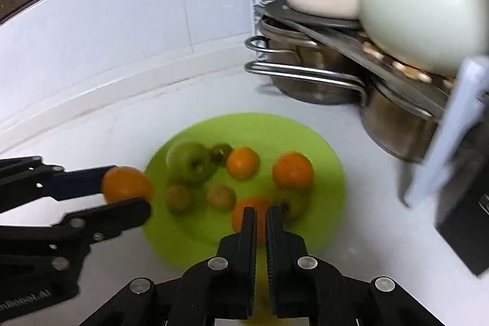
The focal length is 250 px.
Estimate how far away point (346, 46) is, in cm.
24.3
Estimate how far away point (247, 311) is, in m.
0.065
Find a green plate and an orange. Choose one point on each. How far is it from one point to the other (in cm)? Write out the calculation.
Green plate: pixel (184, 239), depth ≈ 21.7 cm
Orange: pixel (293, 169), depth ≈ 24.1 cm
Offset in the image plane ≈ 12.1 cm
Depth offset = 24.1 - 21.7 = 2.4 cm
Straight-line distance = √(offset in the image plane² + depth offset²) = √(12.1² + 2.4²) = 12.3 cm
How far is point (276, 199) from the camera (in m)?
0.235
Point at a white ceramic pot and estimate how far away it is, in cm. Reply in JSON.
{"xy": [428, 8], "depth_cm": 14.1}
